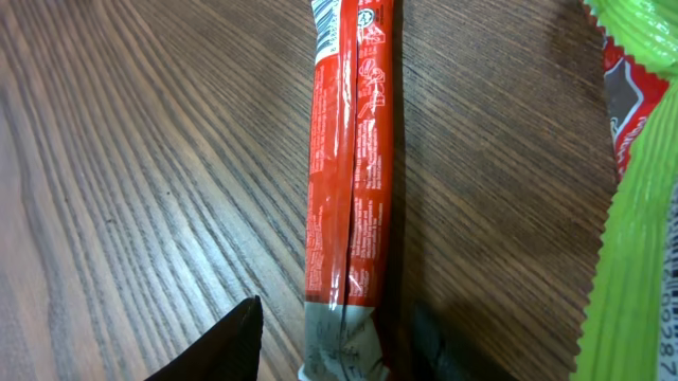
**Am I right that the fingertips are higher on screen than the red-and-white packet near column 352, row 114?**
no

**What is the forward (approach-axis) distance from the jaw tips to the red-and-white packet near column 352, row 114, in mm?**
roughly 35 millimetres

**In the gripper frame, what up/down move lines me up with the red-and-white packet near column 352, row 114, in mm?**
up by 48 millimetres

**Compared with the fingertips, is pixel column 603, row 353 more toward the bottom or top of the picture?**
bottom

